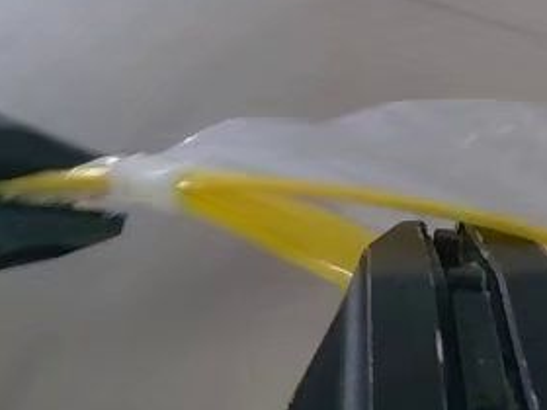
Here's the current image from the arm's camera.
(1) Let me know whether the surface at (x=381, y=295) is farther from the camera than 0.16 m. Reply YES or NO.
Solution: NO
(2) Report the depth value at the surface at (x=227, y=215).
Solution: 0.135 m
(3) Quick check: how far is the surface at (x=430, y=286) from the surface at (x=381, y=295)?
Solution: 0.005 m
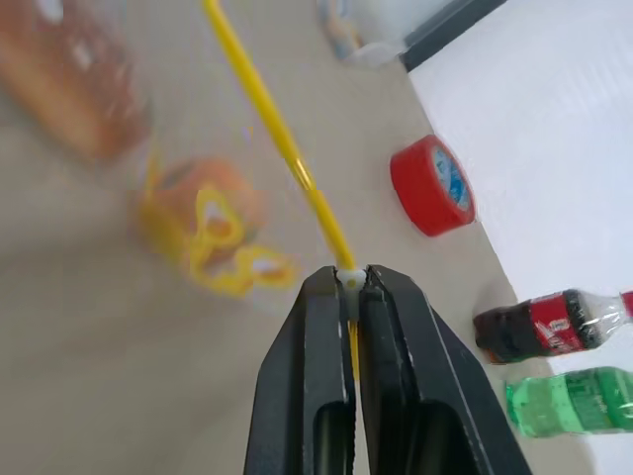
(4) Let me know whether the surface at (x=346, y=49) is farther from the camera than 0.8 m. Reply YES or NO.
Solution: NO
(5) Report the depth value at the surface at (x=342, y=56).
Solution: 0.452 m
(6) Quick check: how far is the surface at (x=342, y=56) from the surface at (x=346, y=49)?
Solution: 0.009 m
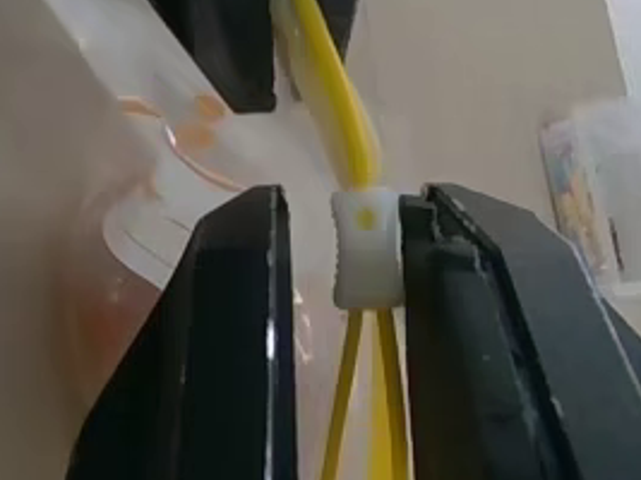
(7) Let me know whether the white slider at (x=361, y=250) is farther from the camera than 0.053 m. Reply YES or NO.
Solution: YES
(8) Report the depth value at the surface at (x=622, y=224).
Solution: 0.506 m
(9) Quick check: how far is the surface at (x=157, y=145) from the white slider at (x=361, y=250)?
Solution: 0.149 m
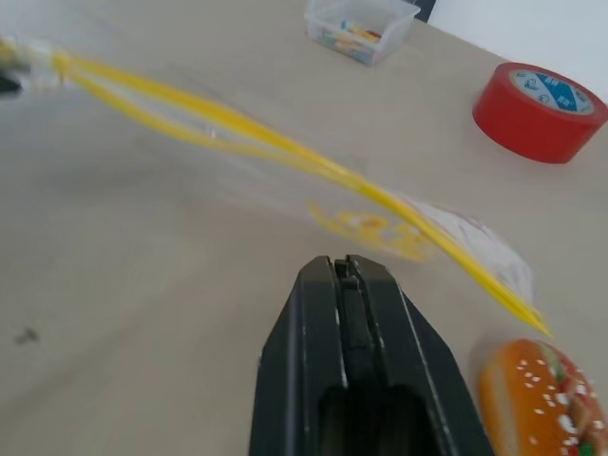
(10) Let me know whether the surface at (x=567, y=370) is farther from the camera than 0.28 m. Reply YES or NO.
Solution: NO
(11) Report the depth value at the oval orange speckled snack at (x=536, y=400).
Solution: 0.160 m
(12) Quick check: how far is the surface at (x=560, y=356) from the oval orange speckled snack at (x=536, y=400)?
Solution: 0.033 m
